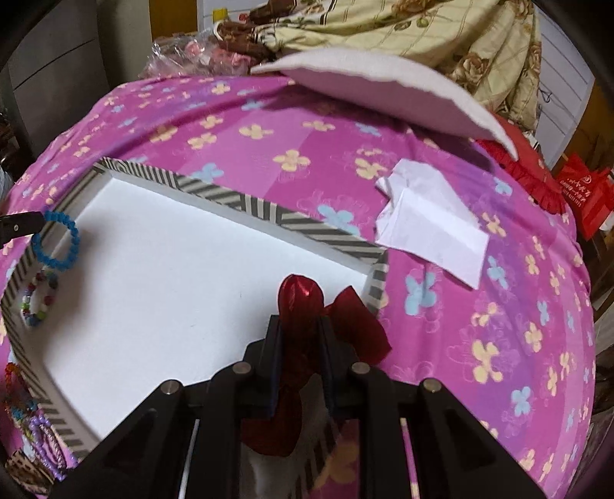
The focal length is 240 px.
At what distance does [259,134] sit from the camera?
10.93 inches

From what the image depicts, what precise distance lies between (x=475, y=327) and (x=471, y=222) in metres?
0.116

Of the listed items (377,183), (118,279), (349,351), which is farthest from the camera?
(377,183)

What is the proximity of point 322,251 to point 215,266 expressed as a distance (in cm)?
8.1

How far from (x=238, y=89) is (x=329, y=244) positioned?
17.12 inches

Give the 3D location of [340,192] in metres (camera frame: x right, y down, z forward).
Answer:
(0.045, -0.071, 0.229)

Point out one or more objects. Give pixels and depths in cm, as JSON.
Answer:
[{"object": "bedspread", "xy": [460, 327], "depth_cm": 16.0}]

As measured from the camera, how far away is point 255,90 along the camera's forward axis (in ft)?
1.214

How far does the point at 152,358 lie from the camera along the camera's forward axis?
0.132 m

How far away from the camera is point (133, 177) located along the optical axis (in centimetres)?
20.1

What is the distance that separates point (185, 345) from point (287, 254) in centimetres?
10.0

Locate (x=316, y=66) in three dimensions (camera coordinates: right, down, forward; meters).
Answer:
(0.027, -0.265, 0.234)

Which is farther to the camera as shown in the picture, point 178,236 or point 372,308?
point 178,236

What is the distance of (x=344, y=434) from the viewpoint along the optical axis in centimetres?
11.7

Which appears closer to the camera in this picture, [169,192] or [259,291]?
[259,291]

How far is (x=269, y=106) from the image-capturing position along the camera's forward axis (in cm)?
33.1

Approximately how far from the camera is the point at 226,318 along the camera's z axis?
0.153 metres

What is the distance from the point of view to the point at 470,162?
11.46 inches
